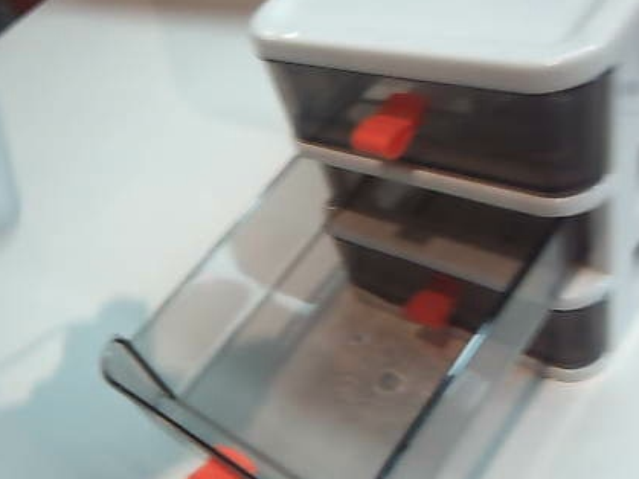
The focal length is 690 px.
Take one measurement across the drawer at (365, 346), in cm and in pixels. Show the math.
True span ≈ 12.0 cm
Endpoints: (202, 261), (478, 405)
Apparent span = √((478 − 202)² + (405 − 261)²) = 311 px
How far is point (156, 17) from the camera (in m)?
0.703
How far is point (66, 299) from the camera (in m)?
0.454
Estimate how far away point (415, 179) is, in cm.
25.5
